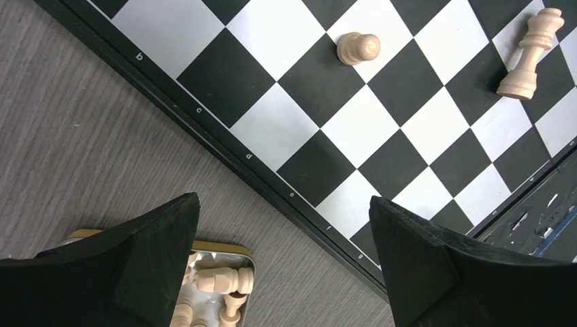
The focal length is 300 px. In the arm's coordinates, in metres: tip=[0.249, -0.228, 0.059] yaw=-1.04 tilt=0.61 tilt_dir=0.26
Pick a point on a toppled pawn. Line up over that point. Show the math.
Toppled pawn: at (359, 45)
Going straight down, the gripper lands at: (275, 184)
Offset right in the picture ≈ 0.038 m
Offset up in the picture ≈ 0.074 m
Picture right, in the arm's axes = (cos(yaw), sin(yaw)) = (cos(-1.04), sin(-1.04)) = (0.506, -0.862)
Picture up, in the arm's axes = (-sin(yaw), cos(yaw)) = (0.862, 0.506)
Move = offset right × picture right + offset up × picture up = 0.038 × (0.506, -0.862) + 0.074 × (0.862, 0.506) = (0.083, 0.005) m
New position = tip + move = (0.249, -0.228) + (0.083, 0.005) = (0.332, -0.223) m
Distance to move = √(0.083² + 0.005²) = 0.083 m
Lined up to begin with (within 0.02 m)? 0.083 ≥ 0.02, so no
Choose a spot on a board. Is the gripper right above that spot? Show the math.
Board: at (393, 127)
Going straight down, the gripper lands at: (275, 184)
Offset right in the picture ≈ 0.072 m
Offset up in the picture ≈ 0.032 m
Picture right, in the arm's axes = (cos(yaw), sin(yaw)) = (cos(-1.04), sin(-1.04)) = (0.506, -0.862)
Picture up, in the arm's axes = (-sin(yaw), cos(yaw)) = (0.862, 0.506)
Move = offset right × picture right + offset up × picture up = 0.072 × (0.506, -0.862) + 0.032 × (0.862, 0.506) = (0.064, -0.046) m
New position = tip + move = (0.249, -0.228) + (0.064, -0.046) = (0.313, -0.274) m
Distance to move = √(0.064² + (-0.046)²) = 0.079 m
Lined up (within 0.02 m)? 0.079 ≥ 0.02, so no
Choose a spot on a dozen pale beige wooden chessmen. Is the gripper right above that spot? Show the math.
Dozen pale beige wooden chessmen: at (518, 86)
Going straight down, the gripper lands at: (275, 184)
Offset right in the picture ≈ 0.142 m
Offset up in the picture ≈ 0.056 m
Picture right, in the arm's axes = (cos(yaw), sin(yaw)) = (cos(-1.04), sin(-1.04)) = (0.506, -0.862)
Picture up, in the arm's axes = (-sin(yaw), cos(yaw)) = (0.862, 0.506)
Move = offset right × picture right + offset up × picture up = 0.142 × (0.506, -0.862) + 0.056 × (0.862, 0.506) = (0.120, -0.094) m
New position = tip + move = (0.249, -0.228) + (0.120, -0.094) = (0.369, -0.322) m
Distance to move = √(0.120² + (-0.094)²) = 0.152 m
Lined up (within 0.02 m)? 0.152 ≥ 0.02, so no
